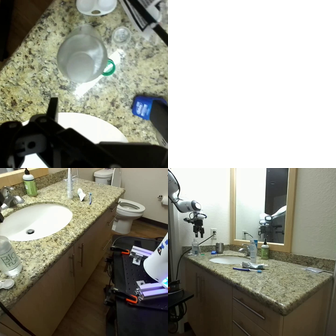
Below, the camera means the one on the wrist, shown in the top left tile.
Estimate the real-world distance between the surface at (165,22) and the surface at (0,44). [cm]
~114.5 cm
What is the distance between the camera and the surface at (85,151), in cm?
~8.1 cm
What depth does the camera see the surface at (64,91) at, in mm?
~346 mm
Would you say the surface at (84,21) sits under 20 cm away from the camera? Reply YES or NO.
NO
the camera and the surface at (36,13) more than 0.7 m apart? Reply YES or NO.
YES
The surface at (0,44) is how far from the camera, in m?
~1.166 m
